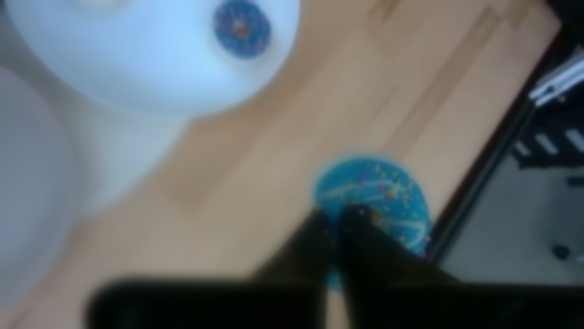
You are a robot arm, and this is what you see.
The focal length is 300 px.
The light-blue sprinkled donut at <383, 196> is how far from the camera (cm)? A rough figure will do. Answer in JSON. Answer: {"estimate_cm": 10}
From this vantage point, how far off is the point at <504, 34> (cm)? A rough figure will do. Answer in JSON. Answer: {"estimate_cm": 33}
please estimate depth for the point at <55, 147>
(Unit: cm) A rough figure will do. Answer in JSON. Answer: {"estimate_cm": 20}
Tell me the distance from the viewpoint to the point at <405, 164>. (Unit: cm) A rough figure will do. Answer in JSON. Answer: {"estimate_cm": 29}
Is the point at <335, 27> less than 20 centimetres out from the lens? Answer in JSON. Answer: {"estimate": false}
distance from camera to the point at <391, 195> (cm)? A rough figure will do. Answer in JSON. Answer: {"estimate_cm": 10}
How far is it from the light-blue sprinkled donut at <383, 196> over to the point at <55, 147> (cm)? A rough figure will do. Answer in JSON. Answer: {"estimate_cm": 22}
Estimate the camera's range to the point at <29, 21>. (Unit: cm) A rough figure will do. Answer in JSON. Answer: {"estimate_cm": 19}
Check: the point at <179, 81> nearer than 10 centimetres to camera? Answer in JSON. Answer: {"estimate": false}
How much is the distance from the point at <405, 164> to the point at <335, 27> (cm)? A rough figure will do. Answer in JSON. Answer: {"estimate_cm": 15}
